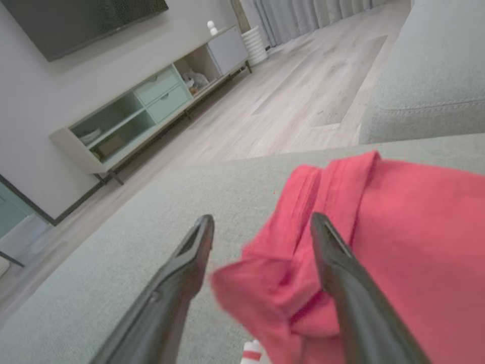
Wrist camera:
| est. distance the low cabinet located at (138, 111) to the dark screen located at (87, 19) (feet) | 2.5 |
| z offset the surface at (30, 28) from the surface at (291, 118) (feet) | 1.2 |
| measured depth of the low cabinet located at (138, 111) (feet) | 6.4 |
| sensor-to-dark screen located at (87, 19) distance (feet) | 6.4 |
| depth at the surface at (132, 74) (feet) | 7.5 |
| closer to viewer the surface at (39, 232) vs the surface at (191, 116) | surface at (39, 232) |
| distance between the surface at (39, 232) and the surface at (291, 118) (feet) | 7.0 |
